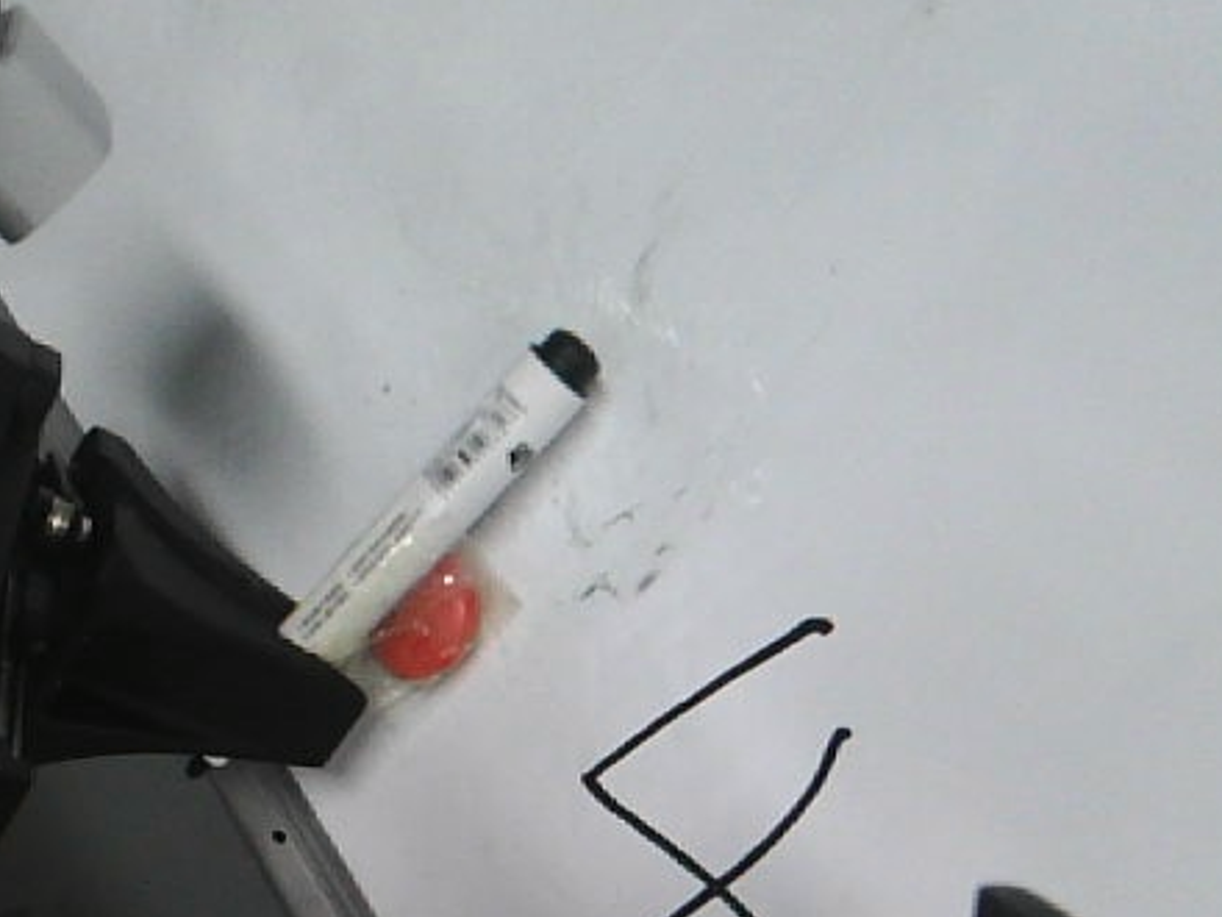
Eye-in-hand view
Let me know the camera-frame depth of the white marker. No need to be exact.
The depth is 11 inches.
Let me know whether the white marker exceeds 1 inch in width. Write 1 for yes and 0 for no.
0
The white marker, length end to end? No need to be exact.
It measures roughly 3 inches.
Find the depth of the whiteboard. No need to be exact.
It's 9 inches away.
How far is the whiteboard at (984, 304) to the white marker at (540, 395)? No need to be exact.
Roughly 3 inches in a straight line.
